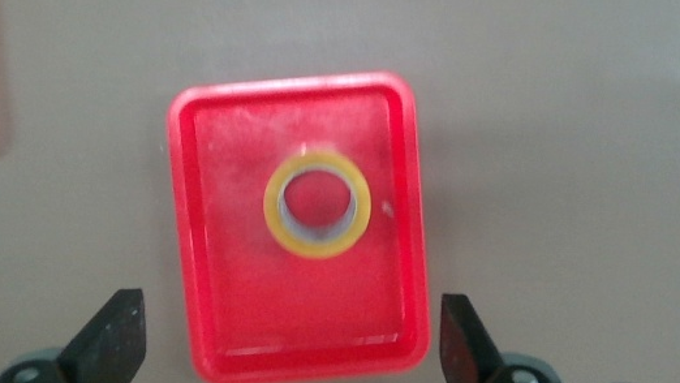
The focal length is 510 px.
> What depth would a depth sensor at the camera report for the tray at pixel (223, 315) (inches)? No need to be exact. Leave out the unit.
23
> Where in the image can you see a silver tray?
silver tray not visible
